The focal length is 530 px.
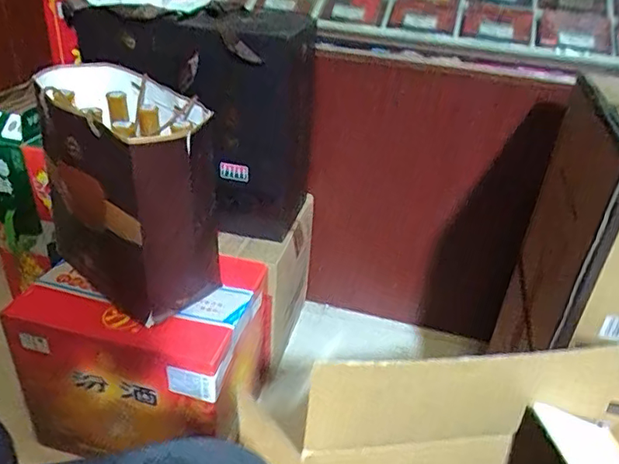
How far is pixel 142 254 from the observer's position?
0.668 m

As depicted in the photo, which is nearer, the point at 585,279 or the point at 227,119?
the point at 585,279

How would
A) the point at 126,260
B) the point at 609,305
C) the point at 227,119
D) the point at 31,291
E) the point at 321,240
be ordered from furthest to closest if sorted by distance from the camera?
the point at 321,240
the point at 227,119
the point at 31,291
the point at 126,260
the point at 609,305

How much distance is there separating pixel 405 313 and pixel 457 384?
858 mm

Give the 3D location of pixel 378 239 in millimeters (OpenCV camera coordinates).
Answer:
(176, 19, 1334)

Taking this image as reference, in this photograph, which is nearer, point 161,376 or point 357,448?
point 357,448

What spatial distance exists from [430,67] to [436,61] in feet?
0.164

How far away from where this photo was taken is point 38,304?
2.481ft

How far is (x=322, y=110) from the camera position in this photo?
3.612ft

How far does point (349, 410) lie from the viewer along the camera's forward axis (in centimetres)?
56.4

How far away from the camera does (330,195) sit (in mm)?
1280

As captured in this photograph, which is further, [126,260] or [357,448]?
[126,260]

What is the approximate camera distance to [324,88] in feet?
3.433

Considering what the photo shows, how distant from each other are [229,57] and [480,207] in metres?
0.644

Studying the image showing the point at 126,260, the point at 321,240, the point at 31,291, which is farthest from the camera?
the point at 321,240

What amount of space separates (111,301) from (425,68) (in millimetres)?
599

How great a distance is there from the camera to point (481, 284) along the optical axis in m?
1.264

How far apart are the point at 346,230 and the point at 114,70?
2.405ft

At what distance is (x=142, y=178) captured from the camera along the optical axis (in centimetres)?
60.6

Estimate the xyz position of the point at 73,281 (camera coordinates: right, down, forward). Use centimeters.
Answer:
(-35.9, 7.5, 79.9)

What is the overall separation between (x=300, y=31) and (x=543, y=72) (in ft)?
1.276

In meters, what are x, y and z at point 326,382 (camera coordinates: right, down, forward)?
(0.018, 0.154, 0.539)

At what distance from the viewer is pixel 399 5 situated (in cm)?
90.4
